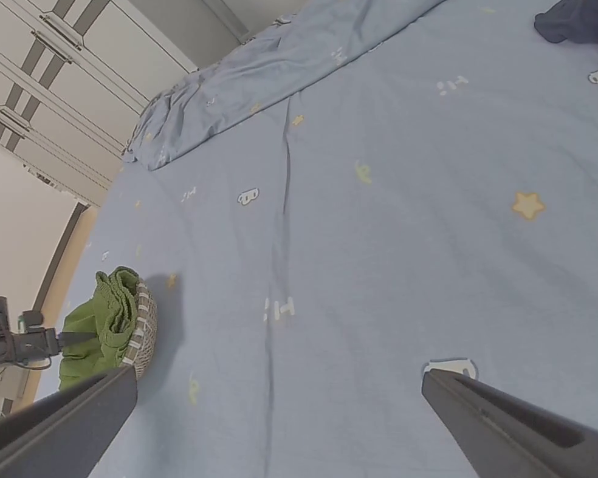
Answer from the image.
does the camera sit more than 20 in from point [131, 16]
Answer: Yes
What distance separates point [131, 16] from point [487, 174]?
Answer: 53.3 in
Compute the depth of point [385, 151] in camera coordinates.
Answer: 17.9 in
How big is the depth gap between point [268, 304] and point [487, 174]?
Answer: 3.8 in
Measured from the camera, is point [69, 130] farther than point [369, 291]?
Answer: Yes
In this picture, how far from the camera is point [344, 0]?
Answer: 26.2 in
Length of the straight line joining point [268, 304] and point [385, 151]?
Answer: 11.1 in
